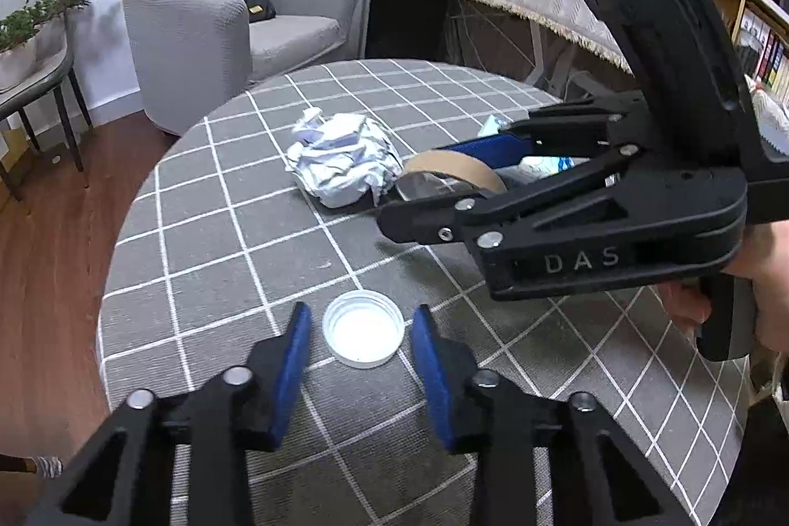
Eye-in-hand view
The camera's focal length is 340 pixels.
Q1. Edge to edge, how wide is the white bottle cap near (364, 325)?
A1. About 3.2 cm.

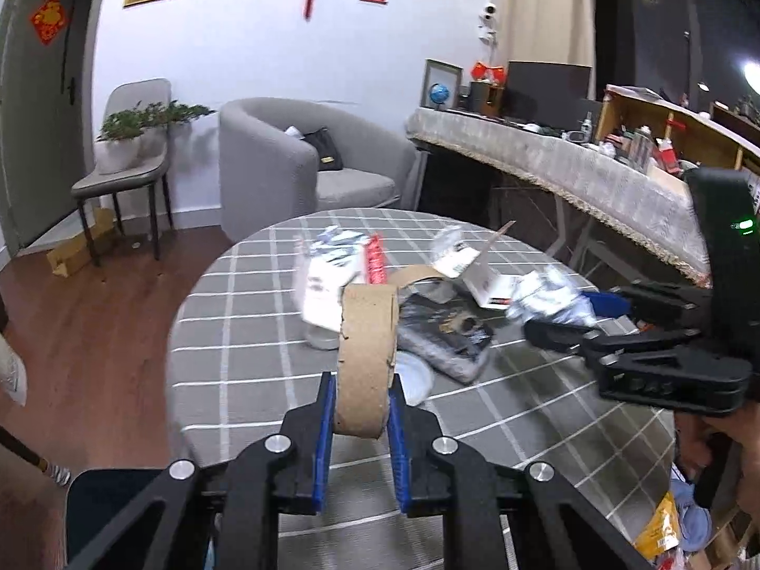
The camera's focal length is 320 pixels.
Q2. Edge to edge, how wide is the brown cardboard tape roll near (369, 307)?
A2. About 1.8 cm.

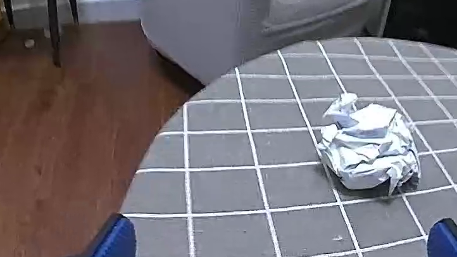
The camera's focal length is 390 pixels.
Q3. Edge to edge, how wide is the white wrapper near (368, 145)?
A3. About 6.0 cm.

